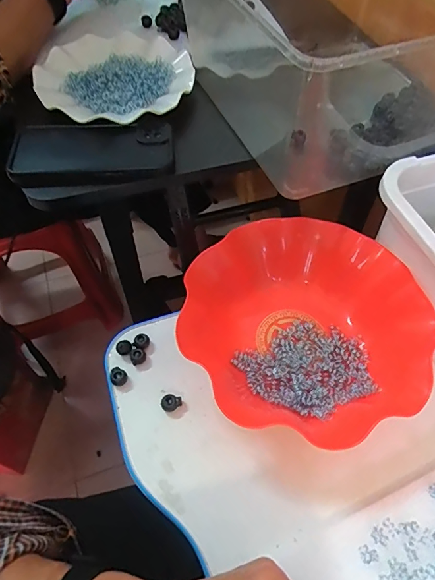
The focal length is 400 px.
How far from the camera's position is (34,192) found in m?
0.396

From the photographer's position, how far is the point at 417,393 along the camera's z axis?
331mm

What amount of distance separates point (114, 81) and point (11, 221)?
0.398 metres

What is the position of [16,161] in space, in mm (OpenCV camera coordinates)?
(-201, -129, 401)

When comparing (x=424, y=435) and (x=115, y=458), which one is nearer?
(x=424, y=435)

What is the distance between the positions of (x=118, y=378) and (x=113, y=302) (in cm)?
71.9

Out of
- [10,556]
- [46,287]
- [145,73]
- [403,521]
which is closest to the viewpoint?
[10,556]

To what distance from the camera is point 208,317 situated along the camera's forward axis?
0.389 m

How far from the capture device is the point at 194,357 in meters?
0.345

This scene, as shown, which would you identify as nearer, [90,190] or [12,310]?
[90,190]

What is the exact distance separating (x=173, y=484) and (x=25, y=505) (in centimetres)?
12.4

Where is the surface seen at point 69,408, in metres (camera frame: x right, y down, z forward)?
(-0.382, 0.307, 1.038)

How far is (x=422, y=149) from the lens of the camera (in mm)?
414

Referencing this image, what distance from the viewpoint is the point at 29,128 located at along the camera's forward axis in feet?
1.412

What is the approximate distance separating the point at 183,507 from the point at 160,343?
0.511 feet

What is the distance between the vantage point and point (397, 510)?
32.2 centimetres

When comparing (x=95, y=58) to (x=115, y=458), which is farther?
(x=115, y=458)

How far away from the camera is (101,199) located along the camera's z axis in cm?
40.9

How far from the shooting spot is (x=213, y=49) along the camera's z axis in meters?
0.505

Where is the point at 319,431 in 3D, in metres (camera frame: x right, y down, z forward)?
(0.087, 0.119, 0.339)

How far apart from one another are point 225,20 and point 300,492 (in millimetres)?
577

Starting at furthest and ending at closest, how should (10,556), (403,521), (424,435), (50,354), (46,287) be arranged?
(46,287) → (50,354) → (424,435) → (403,521) → (10,556)

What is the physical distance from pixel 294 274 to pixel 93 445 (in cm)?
78.2
